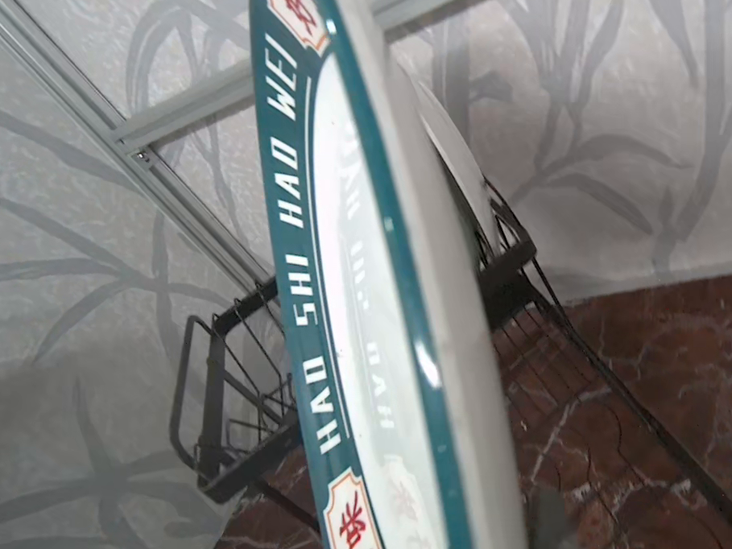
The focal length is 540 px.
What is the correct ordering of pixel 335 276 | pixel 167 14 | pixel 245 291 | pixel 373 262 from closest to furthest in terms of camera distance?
1. pixel 373 262
2. pixel 335 276
3. pixel 167 14
4. pixel 245 291

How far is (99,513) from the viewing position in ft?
2.549

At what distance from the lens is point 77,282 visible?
2.569 ft

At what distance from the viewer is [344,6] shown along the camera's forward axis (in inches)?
2.89

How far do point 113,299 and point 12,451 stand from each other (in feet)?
0.578

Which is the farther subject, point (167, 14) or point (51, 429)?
point (51, 429)

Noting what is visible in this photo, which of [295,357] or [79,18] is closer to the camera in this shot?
[295,357]

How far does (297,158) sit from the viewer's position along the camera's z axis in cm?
20.0

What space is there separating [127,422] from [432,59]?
0.572 metres

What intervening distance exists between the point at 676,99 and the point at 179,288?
70.2 cm

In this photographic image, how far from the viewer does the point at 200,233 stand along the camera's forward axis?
2.860 ft

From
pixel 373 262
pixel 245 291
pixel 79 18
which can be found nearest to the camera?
pixel 373 262

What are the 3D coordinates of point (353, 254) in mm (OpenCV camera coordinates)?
(-3, -7, 197)

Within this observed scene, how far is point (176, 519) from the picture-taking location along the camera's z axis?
2.735 feet

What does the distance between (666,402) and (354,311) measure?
412 mm

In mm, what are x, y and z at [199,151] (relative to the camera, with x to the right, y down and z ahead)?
(-210, -157, 791)

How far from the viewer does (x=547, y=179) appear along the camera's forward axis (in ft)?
1.929

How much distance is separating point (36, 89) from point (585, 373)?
0.727 meters

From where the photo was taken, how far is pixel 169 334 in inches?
33.51

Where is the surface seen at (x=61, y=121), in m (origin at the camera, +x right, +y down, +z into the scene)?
(-0.365, -0.186, 0.784)

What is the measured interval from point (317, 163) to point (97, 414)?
68.6cm

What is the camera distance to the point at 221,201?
0.846 metres

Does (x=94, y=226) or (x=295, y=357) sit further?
(x=94, y=226)
